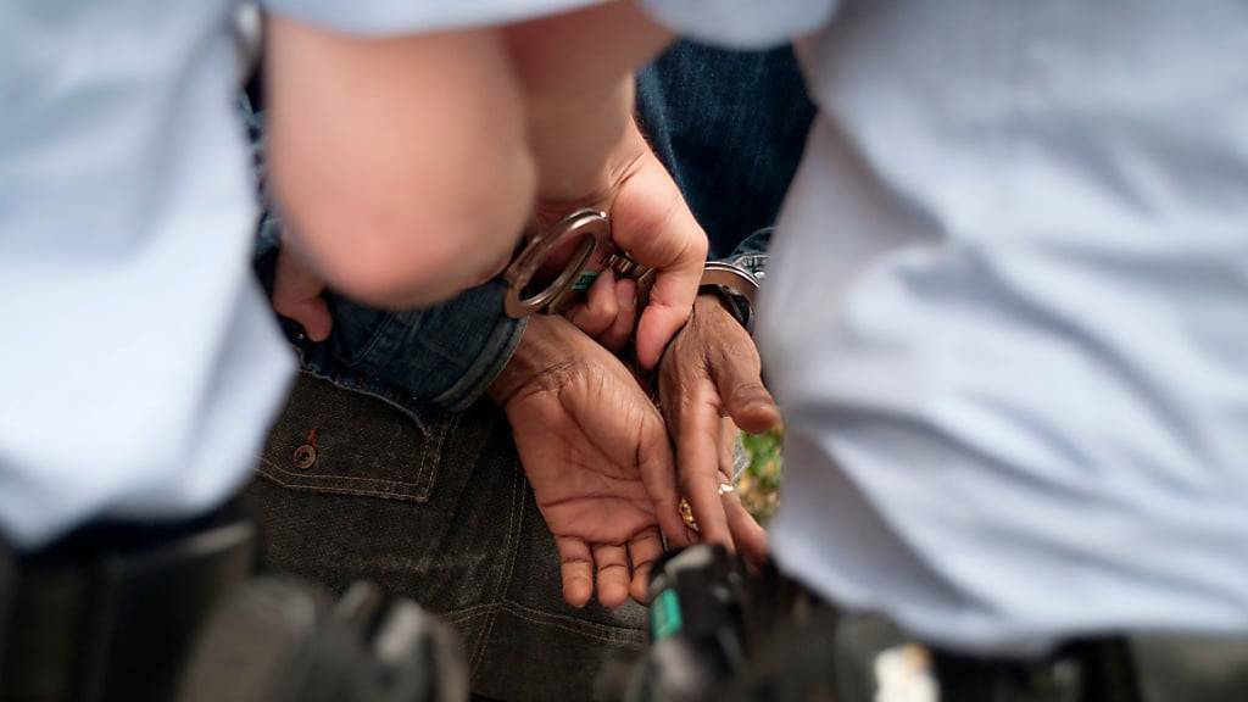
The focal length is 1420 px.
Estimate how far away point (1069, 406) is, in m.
0.541
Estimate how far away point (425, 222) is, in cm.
56.3
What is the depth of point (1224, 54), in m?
0.533
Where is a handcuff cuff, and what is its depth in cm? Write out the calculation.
Position in the image: (623, 267)
Edge pixels: (525, 245), (752, 333)
Apparent span = sqrt((752 - 525)^2 + (333 - 245)^2) = 243 px
True span ≈ 15.0 cm
Depth = focal length * true span / apparent span = 1420 * 15.0 / 243 = 87.7 cm
